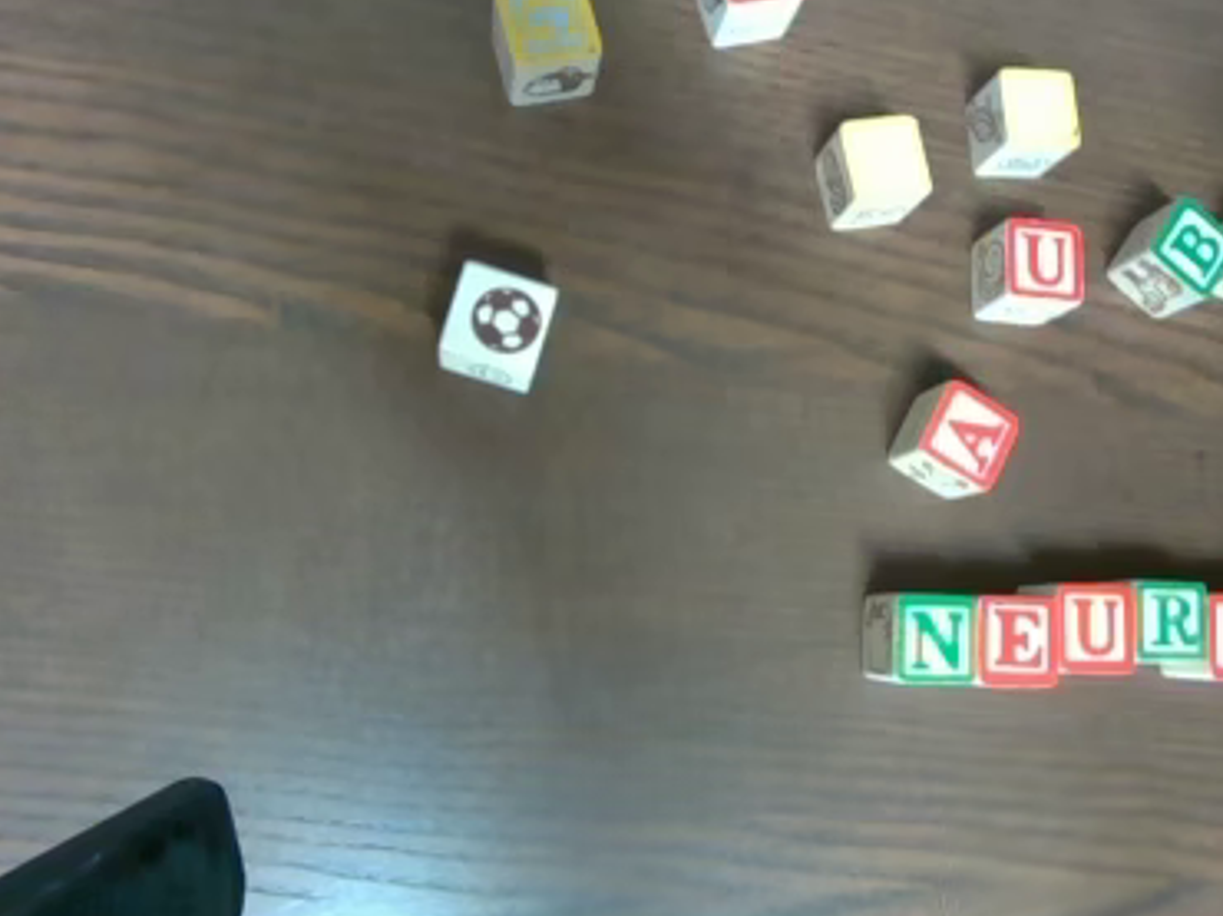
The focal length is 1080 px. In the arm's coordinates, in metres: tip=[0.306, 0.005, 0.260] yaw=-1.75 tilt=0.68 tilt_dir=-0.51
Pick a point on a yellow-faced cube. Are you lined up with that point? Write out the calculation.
Yellow-faced cube: at (870, 163)
Where the gripper would land if lowered vertically: (519, 709)
Gap right in the image ≈ 0.111 m
Gap up in the image ≈ 0.188 m
Image right, in the arm's axes = (cos(yaw), sin(yaw)) = (cos(-1.75), sin(-1.75)) = (-0.178, -0.984)
Image up, in the arm's axes = (-sin(yaw), cos(yaw)) = (0.984, -0.178)
Move = gap right * image right + gap up * image up = 0.111 * (-0.178, -0.984) + 0.188 * (0.984, -0.178) = (0.165, -0.143) m
New position = tip + move = (0.306, 0.005) + (0.165, -0.143) = (0.471, -0.138) m
Length of the move = sqrt(0.165^2 + (-0.143)^2) = 0.218 m
Lined up (within 0.02 m)? 0.218 >= 0.02, so no
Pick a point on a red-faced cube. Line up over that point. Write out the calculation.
Red-faced cube: at (1032, 249)
Where the gripper would land if lowered vertically: (519, 709)
Gap right in the image ≈ 0.174 m
Gap up in the image ≈ 0.164 m
Image right, in the arm's axes = (cos(yaw), sin(yaw)) = (cos(-1.75), sin(-1.75)) = (-0.178, -0.984)
Image up, in the arm's axes = (-sin(yaw), cos(yaw)) = (0.984, -0.178)
Move = gap right * image right + gap up * image up = 0.174 * (-0.178, -0.984) + 0.164 * (0.984, -0.178) = (0.130, -0.200) m
New position = tip + move = (0.306, 0.005) + (0.130, -0.200) = (0.436, -0.195) m
Length of the move = sqrt(0.130^2 + (-0.200)^2) = 0.239 m
Lined up before moving (within 0.02 m)? 0.239 >= 0.02, so no
